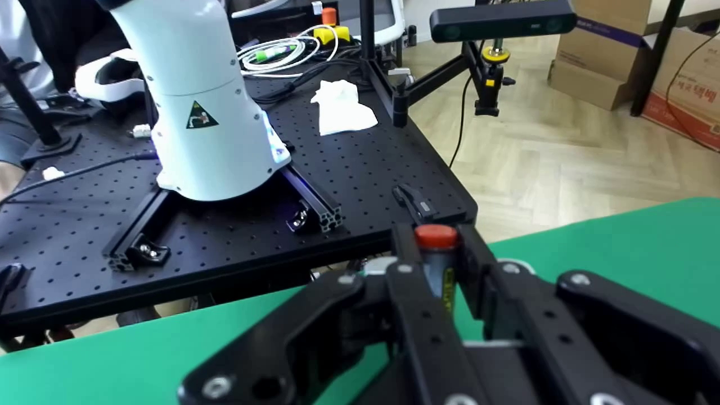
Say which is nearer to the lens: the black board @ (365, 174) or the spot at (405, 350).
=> The spot at (405, 350)
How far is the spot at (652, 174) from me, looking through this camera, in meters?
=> 1.816 meters
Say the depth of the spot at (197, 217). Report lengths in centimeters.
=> 56.5 centimeters
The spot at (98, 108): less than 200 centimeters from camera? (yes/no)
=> Yes
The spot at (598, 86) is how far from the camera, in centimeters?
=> 229.0 centimeters
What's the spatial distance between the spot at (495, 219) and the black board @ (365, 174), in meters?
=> 1.175 meters
